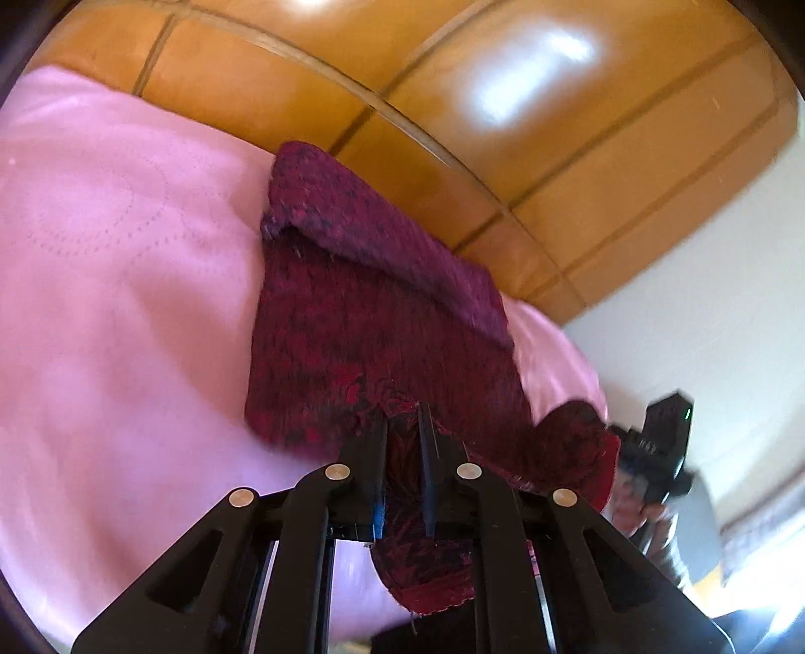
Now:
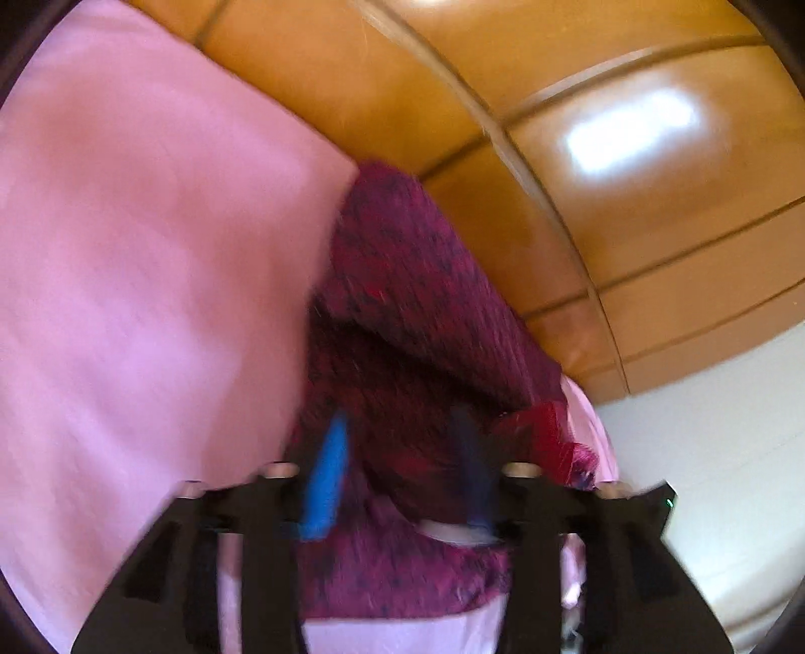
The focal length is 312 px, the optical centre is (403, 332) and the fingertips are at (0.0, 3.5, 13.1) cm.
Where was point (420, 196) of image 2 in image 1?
[323, 155]
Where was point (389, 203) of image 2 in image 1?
[301, 162]
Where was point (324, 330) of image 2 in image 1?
[273, 242]
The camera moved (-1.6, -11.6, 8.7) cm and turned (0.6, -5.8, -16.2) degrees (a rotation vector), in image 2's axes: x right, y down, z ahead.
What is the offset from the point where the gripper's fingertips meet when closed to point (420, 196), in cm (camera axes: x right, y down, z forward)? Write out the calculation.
Match in image 1: (323, 155)
Lens distortion: too large to triangulate
Depth by eye ~ 26.5 cm
Right of the camera ~ 1.6 cm
Down from the camera ~ -12.3 cm
Offset = (right, down, depth) - fingertips = (1.6, -12.3, 26.5) - (0.0, 3.5, 13.1) = (1.6, -15.8, 13.4) cm
Between the fingers? no
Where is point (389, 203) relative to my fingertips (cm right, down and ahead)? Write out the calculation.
Match in image 1: (301, 162)
Lens distortion: too large to triangulate
Depth by eye ~ 23.8 cm
Right of the camera ~ -1.1 cm
Down from the camera ~ -10.5 cm
Offset = (right, down, depth) - fingertips = (-1.1, -10.5, 23.8) - (0.0, 3.5, 13.1) = (-1.1, -14.0, 10.7) cm
Between the fingers? no
